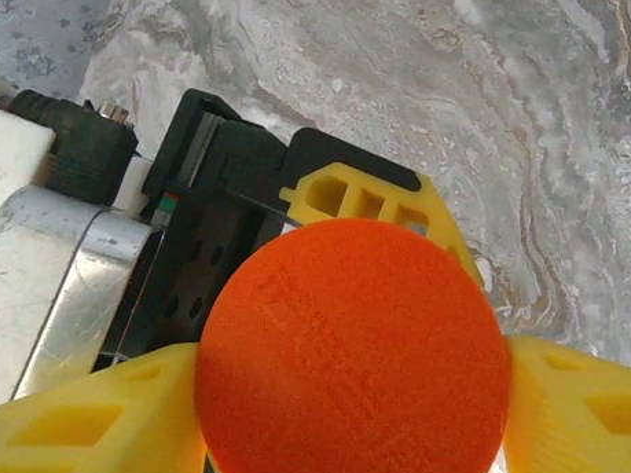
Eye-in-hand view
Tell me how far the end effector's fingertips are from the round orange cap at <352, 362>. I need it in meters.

0.014 m away.

